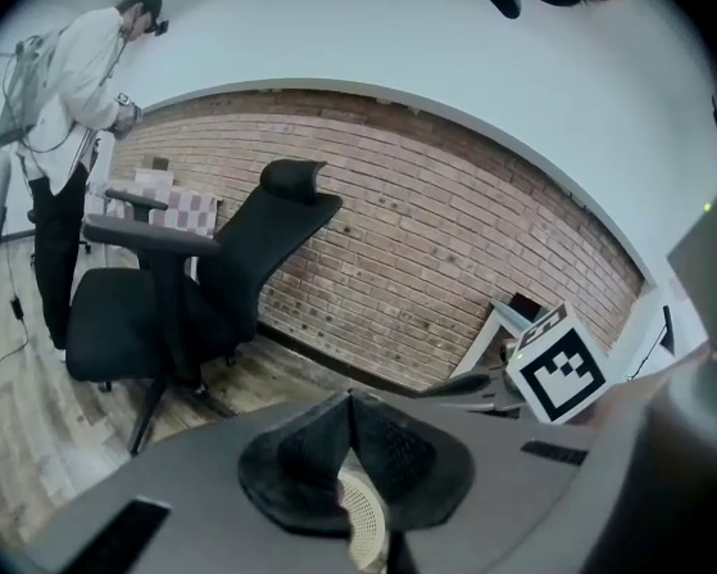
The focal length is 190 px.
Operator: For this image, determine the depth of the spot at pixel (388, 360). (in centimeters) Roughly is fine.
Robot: 102 centimeters.
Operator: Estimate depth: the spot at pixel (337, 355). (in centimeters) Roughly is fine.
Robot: 107 centimeters.
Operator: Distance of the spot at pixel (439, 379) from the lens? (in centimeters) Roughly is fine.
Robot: 100 centimeters.
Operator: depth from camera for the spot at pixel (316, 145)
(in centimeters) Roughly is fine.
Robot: 82 centimeters.
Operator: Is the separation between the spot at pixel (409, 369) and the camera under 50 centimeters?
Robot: No.
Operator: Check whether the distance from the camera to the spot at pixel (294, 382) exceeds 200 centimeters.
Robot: No.
